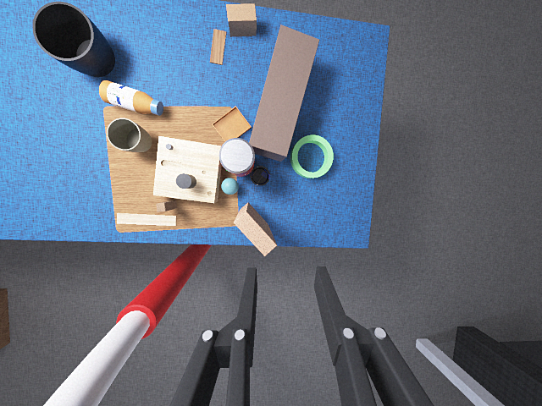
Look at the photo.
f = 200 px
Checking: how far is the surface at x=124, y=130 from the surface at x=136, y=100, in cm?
7.4 cm
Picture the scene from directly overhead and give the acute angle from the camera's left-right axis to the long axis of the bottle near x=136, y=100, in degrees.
16 deg
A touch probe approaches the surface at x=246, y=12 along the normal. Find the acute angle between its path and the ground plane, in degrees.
90 deg
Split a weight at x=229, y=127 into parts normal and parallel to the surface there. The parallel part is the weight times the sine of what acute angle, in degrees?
0 deg
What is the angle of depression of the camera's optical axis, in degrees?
83 deg
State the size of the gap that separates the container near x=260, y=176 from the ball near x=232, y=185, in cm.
3.2 cm
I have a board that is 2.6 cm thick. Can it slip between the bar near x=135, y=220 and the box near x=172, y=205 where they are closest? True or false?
false
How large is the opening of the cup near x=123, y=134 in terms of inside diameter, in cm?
6.0 cm
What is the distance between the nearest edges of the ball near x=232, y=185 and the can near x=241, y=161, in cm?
0.9 cm
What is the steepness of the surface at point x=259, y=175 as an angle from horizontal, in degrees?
1 deg
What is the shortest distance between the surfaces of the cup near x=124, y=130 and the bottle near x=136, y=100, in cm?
2.7 cm
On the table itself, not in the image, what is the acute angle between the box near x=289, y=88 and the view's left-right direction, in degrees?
74 deg
